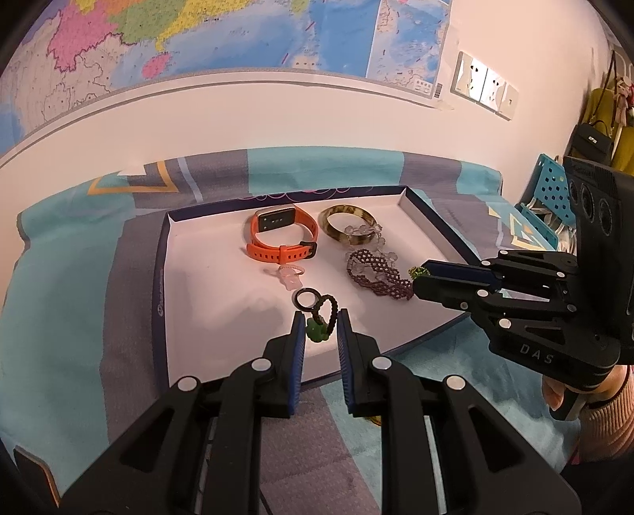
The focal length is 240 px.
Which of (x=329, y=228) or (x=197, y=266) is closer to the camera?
(x=197, y=266)

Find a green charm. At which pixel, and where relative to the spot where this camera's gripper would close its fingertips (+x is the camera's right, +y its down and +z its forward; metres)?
(320, 321), offset (0.001, 0.000, -0.004)

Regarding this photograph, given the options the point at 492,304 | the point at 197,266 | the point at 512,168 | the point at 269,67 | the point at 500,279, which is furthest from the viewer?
the point at 512,168

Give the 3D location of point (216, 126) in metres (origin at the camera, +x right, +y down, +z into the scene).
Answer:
(-0.130, -0.164, 0.259)

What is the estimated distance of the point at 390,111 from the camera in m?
0.321

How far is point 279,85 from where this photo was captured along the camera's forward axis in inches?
9.84

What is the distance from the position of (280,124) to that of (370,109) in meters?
0.136

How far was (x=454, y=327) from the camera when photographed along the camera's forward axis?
0.195 metres

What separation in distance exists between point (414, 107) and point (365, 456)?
17.57 inches

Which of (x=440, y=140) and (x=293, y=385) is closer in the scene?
(x=293, y=385)

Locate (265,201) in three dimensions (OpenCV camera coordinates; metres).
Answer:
(-0.056, -0.057, 0.247)

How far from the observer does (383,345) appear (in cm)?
17.6

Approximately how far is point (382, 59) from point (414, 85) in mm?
74

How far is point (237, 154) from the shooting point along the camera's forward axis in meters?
0.284

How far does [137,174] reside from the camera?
0.237 m

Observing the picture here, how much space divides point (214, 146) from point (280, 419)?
0.310 metres

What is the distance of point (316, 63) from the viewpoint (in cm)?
24.1

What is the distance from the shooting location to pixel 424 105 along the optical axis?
327mm
